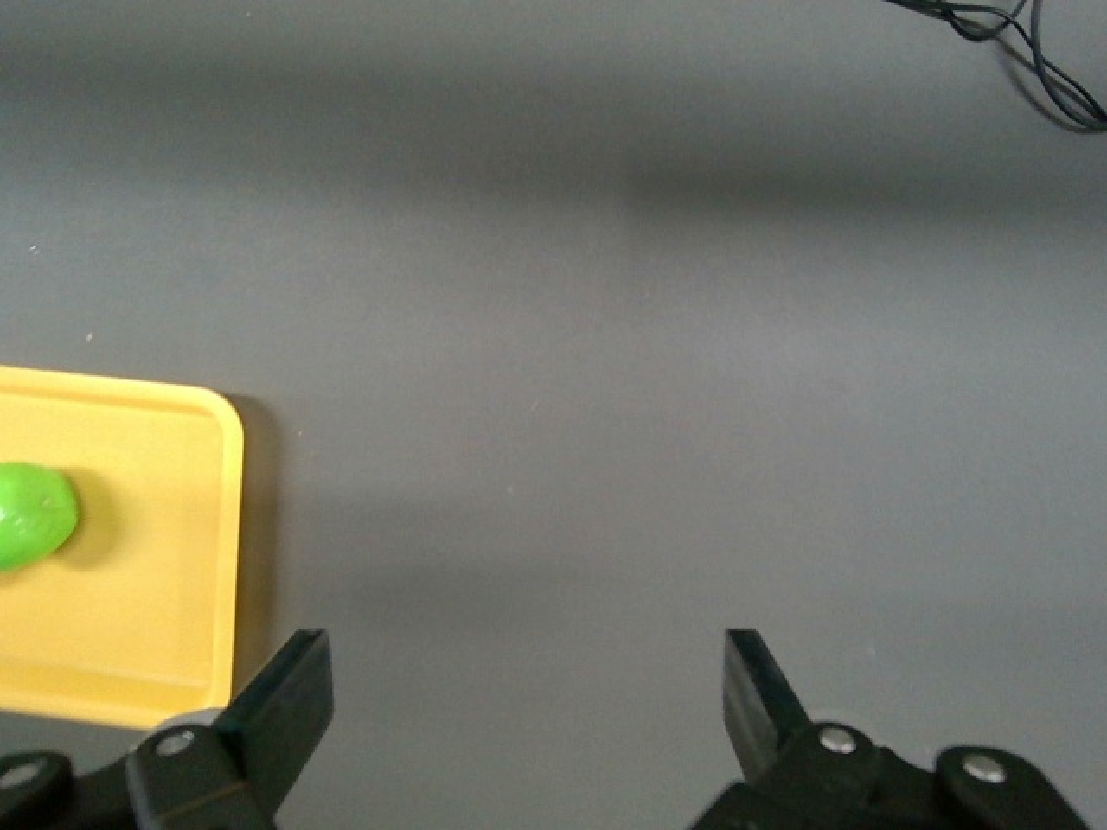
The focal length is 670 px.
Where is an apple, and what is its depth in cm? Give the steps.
Pixel: (35, 516)
Opposite edges: (40, 466), (40, 559)
Apparent size = 559 − 466 = 93 px
Physical size ≈ 6.8 cm
Depth = focal length × physical size / apparent size = 670 × 6.8 / 93 = 49.0 cm
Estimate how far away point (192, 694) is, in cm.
51.8
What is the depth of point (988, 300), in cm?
46.4
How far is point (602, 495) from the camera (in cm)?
49.4
